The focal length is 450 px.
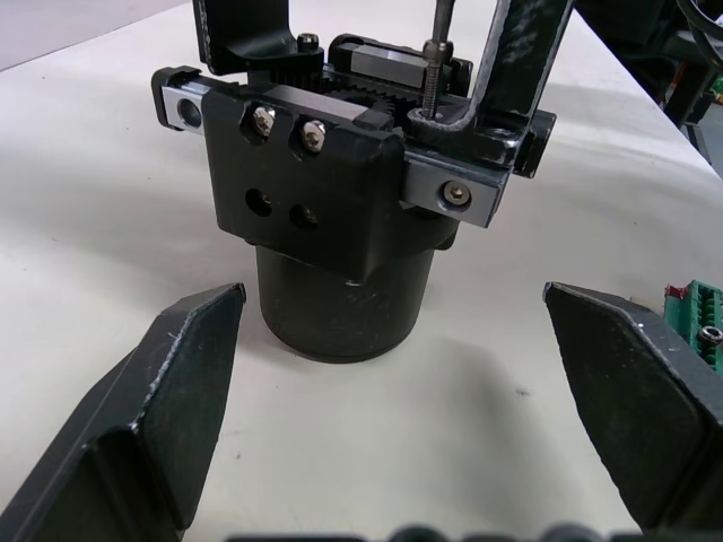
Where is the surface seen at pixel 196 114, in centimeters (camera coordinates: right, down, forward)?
(-3.5, -3.2, 9.2)

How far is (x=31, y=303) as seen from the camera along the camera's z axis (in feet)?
0.400

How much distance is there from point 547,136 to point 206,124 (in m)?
0.065

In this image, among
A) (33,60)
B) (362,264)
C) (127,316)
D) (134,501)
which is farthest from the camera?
(33,60)

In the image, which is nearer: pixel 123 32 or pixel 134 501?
pixel 134 501

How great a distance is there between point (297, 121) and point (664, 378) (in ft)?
0.223

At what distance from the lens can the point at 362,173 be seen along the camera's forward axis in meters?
0.070

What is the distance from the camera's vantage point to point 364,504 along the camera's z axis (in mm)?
90

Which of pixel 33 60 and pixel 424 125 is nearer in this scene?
pixel 424 125

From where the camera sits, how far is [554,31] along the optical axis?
0.066 meters

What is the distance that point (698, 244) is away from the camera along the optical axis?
0.171m

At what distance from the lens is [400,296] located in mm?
107

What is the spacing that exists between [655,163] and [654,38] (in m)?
0.817

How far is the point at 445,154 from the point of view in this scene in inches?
3.03

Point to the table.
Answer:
(103,182)

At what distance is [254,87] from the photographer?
0.083 metres

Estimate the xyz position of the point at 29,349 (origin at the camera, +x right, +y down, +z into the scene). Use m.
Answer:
(-0.085, 0.021, 0.111)

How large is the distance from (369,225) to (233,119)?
1.16 inches
